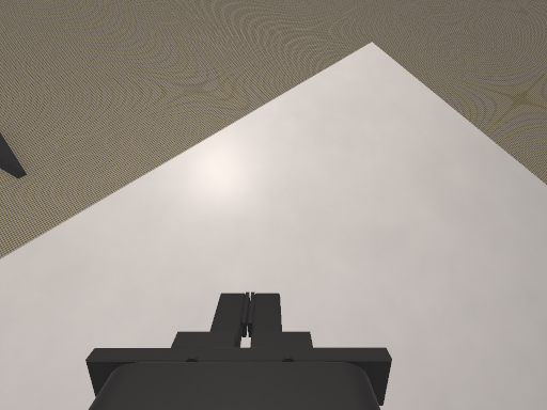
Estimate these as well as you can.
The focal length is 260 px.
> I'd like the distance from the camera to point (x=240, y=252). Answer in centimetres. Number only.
19.2
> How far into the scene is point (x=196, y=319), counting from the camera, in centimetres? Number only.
17.2
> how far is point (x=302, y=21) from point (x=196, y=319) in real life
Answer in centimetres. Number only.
206.5
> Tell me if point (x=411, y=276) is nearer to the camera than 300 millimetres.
yes
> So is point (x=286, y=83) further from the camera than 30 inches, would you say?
yes
